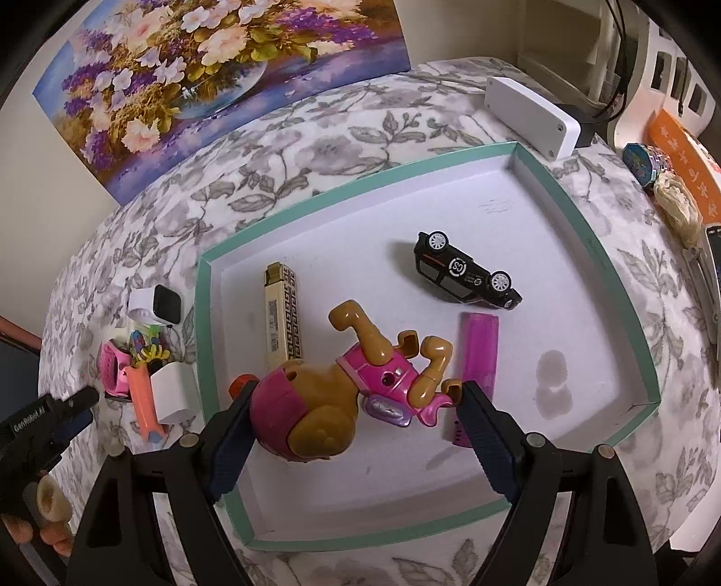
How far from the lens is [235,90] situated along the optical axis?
27.8 centimetres

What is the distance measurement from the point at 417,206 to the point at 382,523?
22.7 cm

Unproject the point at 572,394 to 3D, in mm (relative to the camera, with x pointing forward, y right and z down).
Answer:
(133, 137, 54)

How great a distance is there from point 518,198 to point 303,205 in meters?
0.173

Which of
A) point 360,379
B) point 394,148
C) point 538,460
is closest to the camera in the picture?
point 538,460

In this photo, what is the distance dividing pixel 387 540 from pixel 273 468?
91 millimetres

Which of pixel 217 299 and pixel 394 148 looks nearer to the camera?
pixel 217 299

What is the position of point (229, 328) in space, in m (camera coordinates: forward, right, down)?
(0.206, -0.105, 0.015)

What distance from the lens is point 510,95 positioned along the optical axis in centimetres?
18.6

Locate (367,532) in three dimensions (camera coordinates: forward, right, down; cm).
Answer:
(13.4, 0.5, 14.1)

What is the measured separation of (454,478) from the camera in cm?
13.6

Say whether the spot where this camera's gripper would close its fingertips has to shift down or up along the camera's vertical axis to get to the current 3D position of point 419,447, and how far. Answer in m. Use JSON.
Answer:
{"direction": "down", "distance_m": 0.046}

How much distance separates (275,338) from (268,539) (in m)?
0.149

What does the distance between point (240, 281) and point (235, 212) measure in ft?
0.289

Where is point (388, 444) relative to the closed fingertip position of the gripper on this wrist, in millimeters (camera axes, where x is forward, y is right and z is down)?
(23, 16, 45)

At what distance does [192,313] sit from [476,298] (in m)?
0.236

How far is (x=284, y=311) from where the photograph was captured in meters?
0.175

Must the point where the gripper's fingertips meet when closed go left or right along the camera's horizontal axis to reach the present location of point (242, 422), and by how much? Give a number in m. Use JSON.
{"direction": "left", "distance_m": 0.042}

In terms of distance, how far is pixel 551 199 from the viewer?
165mm

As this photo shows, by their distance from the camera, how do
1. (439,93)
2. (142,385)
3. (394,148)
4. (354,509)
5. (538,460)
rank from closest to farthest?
(538,460)
(354,509)
(142,385)
(394,148)
(439,93)

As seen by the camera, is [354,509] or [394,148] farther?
[394,148]

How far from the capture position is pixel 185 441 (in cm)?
6.6

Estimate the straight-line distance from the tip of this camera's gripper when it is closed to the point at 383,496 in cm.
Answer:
8.0

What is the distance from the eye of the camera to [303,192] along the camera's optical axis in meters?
0.239

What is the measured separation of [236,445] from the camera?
7.7cm

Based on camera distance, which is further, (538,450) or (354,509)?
(354,509)

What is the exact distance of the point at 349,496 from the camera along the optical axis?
0.478ft
